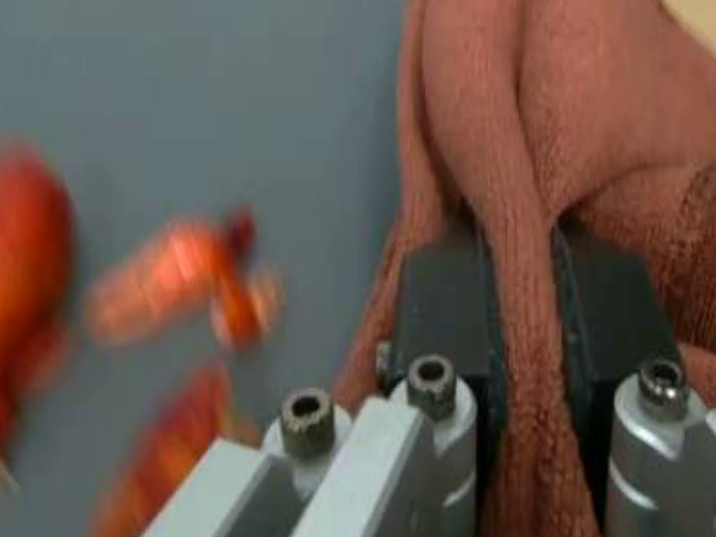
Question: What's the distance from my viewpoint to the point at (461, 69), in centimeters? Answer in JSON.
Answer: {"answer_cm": 12.3}

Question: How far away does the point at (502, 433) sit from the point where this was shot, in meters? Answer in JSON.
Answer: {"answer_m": 0.093}

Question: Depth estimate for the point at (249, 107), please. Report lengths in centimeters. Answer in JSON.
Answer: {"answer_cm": 25.4}

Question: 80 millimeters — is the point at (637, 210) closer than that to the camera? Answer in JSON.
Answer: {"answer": false}

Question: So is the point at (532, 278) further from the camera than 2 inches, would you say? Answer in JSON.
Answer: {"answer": true}

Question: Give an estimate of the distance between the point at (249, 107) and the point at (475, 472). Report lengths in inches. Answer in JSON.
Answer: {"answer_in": 7.3}

